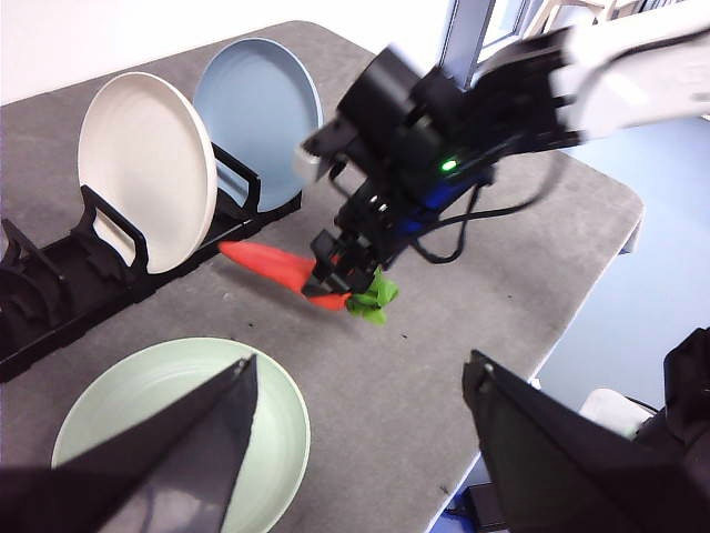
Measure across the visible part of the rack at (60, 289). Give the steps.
Actual span ≈ 12.5 cm
Edges: (91, 189), (152, 292)
Span in pixels = √((152 - 91)² + (292 - 189)²) = 120 px
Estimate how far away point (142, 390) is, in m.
0.45
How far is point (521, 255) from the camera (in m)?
0.67
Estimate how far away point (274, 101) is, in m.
0.61
